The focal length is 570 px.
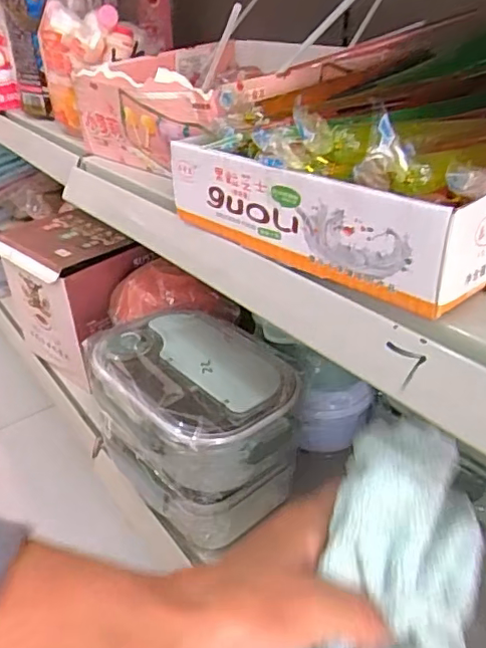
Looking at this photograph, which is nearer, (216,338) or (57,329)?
(216,338)

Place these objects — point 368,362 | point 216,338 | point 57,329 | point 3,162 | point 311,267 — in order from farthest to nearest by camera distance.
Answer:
point 3,162
point 57,329
point 216,338
point 311,267
point 368,362

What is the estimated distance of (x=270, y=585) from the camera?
255mm

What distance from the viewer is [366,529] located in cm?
27.4

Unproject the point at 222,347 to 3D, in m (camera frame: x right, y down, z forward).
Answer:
(-0.019, 0.022, 0.530)

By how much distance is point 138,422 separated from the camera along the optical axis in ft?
1.508

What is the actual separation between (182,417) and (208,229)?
0.169 meters

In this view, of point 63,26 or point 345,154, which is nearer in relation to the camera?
point 345,154

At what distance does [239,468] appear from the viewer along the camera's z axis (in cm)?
45.1

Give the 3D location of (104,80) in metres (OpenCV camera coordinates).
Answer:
(-0.098, -0.173, 0.405)

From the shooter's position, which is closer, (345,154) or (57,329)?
(345,154)

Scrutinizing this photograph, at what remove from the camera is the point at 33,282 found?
67.7cm

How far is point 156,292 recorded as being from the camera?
0.621m

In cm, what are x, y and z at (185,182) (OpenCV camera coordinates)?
(-3.4, -8.3, 33.5)

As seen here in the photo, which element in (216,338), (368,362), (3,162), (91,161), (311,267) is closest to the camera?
(368,362)

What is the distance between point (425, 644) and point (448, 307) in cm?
15.7

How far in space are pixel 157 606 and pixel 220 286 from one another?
171 mm

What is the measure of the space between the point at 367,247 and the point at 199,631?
0.180 meters

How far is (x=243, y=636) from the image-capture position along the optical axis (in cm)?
24.0

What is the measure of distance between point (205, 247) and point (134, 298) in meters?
0.297

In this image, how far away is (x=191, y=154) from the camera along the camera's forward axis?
321mm

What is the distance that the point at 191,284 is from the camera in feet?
2.036

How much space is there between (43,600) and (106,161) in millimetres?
351
